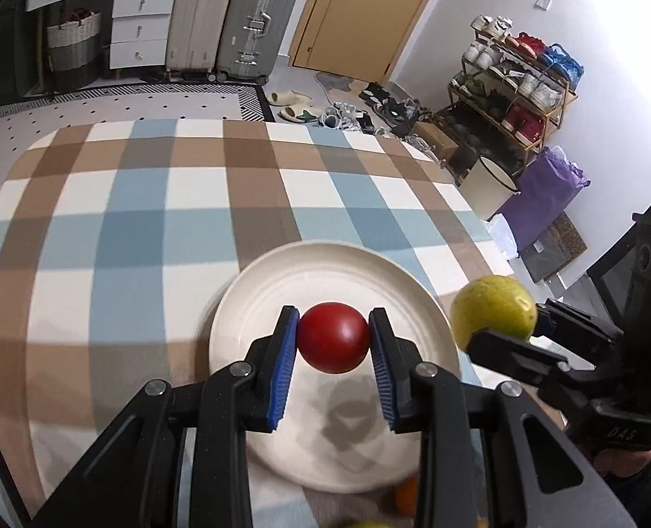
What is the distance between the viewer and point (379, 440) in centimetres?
18.2

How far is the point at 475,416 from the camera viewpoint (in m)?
0.067

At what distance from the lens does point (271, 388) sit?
7.9 cm

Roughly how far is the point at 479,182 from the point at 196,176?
1199 mm

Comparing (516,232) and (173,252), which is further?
(516,232)

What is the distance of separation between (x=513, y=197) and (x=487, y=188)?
20.9 centimetres

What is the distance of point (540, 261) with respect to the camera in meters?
1.183

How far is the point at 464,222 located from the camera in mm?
402

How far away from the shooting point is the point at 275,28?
1126mm

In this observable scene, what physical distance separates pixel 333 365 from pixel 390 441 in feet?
0.408

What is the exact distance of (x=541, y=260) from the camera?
1.177 m

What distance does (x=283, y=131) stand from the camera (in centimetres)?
37.9

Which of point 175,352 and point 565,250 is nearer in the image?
point 175,352

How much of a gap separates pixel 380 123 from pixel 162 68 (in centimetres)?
134.0

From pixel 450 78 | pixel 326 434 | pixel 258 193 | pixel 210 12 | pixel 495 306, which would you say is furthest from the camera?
pixel 450 78

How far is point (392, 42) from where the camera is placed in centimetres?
179.8

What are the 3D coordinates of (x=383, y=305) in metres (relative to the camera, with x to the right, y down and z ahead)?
(0.051, 0.038, 0.253)

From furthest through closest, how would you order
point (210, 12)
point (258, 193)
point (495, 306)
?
point (210, 12) > point (258, 193) > point (495, 306)

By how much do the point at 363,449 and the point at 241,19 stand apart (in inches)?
66.42

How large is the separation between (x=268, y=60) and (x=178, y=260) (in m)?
1.576

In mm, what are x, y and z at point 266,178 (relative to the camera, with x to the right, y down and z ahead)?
(-67, -95, 308)

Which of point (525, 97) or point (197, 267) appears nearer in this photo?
point (197, 267)

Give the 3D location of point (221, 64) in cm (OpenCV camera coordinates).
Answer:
(-59.3, -108.9, 122.5)
